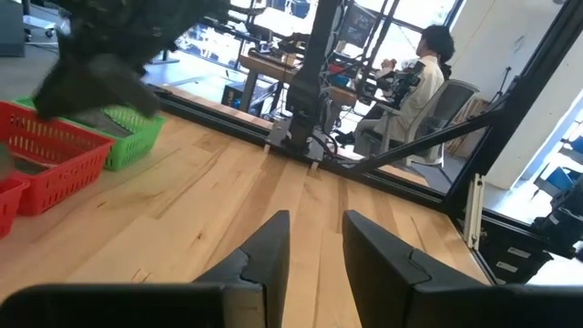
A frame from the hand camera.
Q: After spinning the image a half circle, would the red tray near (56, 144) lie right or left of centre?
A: right
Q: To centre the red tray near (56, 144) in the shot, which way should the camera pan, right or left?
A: left
